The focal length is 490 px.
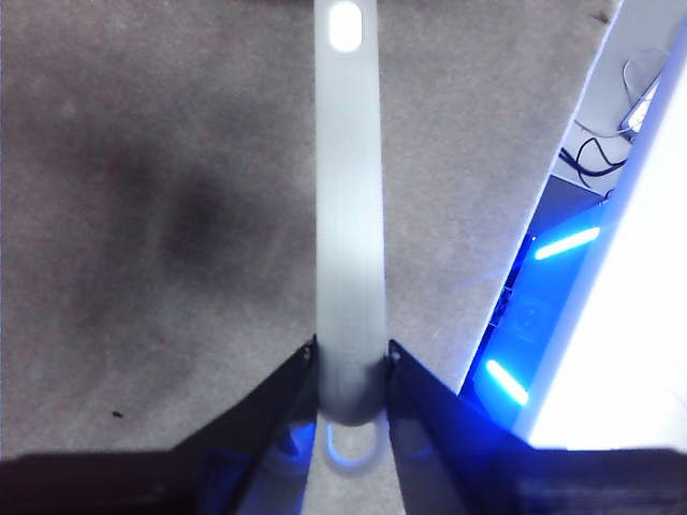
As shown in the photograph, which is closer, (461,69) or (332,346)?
(332,346)

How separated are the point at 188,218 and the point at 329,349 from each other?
0.526ft

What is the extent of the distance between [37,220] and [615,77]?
1.11 m

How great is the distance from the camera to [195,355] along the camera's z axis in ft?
0.81

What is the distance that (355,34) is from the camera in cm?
11.5

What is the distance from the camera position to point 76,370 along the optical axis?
245mm

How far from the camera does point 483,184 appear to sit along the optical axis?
252 mm

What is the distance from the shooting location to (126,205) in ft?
0.82

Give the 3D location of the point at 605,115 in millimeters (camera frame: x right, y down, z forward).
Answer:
(527, -297, 1017)

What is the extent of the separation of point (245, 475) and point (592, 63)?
26.7cm

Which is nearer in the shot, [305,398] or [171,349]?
[305,398]

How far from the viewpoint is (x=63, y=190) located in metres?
0.25

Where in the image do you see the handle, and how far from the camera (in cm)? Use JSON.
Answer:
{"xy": [349, 215], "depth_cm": 11.4}

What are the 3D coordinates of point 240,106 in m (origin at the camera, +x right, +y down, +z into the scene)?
(-0.057, -0.078, 0.252)

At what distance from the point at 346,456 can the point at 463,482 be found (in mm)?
62

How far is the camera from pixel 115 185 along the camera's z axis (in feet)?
0.82

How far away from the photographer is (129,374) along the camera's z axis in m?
0.24
